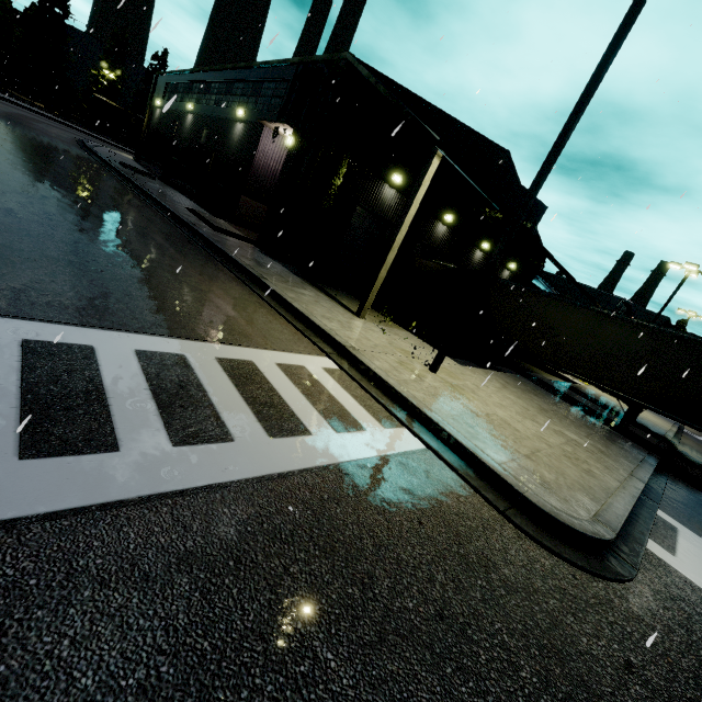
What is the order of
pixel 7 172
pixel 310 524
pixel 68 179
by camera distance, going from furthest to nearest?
pixel 68 179 > pixel 7 172 > pixel 310 524

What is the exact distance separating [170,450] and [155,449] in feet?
0.41

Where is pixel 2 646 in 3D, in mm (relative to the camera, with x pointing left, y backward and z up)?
(1654, -1667, -1404)

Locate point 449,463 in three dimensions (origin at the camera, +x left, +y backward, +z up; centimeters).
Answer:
(-147, -527, -169)

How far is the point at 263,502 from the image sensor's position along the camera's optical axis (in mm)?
3131

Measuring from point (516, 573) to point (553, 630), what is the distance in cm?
55

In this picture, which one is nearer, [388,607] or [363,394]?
[388,607]

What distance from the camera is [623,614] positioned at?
390 centimetres

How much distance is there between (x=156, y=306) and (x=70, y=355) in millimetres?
2286

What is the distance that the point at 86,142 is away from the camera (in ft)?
93.4

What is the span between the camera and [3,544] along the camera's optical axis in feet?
6.66

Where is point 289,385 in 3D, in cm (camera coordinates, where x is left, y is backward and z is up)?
(96, -544, -54)

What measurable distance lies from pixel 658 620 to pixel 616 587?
44 centimetres

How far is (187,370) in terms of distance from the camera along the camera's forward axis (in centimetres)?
457

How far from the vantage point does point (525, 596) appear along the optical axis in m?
3.50

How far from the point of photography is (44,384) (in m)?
3.28

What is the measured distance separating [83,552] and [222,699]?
1.18 metres

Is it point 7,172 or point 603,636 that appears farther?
point 7,172

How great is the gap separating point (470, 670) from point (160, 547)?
238cm

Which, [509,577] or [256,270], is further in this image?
[256,270]

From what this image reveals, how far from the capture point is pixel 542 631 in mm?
3182

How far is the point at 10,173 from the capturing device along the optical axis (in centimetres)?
980

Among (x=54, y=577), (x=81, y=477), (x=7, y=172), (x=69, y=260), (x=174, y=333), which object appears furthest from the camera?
(x=7, y=172)
